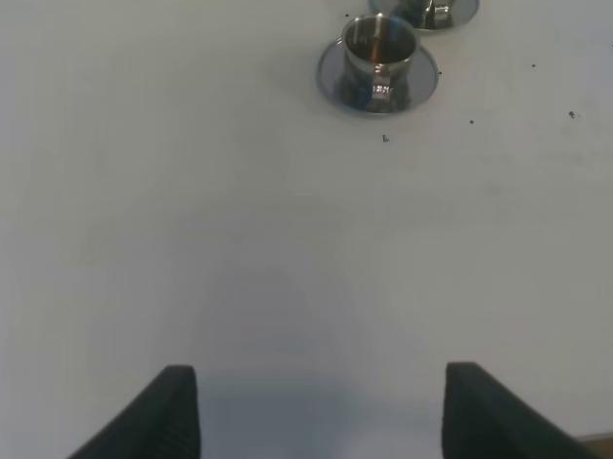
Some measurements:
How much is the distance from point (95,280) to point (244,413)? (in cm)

13.0cm

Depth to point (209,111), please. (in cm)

45.4cm

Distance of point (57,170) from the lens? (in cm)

42.6cm

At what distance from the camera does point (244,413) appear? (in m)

0.335m

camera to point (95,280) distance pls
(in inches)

14.9in

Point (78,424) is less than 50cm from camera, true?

yes

